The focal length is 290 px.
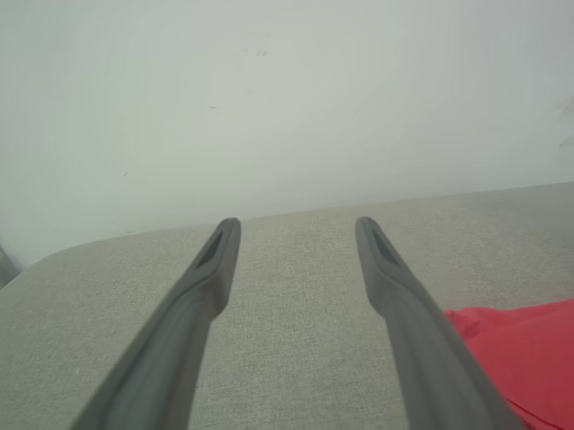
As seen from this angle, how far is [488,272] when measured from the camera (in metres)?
0.298

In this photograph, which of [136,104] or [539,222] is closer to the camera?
[539,222]

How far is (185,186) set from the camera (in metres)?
0.656

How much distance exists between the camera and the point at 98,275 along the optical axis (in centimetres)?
38.7

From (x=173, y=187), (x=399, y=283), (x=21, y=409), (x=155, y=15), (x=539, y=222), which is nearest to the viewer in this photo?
(x=399, y=283)

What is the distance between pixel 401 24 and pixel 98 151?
2.141 ft

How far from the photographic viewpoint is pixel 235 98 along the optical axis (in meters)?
0.575

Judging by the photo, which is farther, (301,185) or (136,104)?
(301,185)

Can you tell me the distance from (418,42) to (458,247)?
0.437 metres

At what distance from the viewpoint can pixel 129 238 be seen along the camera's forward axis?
48.1cm

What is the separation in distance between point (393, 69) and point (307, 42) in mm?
183

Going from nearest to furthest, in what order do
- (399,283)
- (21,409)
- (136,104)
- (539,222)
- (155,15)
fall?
(399,283), (21,409), (539,222), (155,15), (136,104)

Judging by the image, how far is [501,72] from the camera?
23.01 inches

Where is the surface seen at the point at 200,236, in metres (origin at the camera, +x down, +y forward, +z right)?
(0.032, 0.454, -0.130)

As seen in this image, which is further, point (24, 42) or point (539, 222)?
point (24, 42)

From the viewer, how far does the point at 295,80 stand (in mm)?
565

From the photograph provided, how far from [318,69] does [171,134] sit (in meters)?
0.321

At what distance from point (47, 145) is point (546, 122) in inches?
44.02

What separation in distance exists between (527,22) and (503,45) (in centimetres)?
6.5

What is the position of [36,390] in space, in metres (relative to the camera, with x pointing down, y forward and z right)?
(0.145, 0.247, -0.205)

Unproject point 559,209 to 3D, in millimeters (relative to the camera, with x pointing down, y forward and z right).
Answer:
(-7, 401, 411)

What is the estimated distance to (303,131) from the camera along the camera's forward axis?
0.611m

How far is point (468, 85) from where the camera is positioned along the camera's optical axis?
23.32 inches
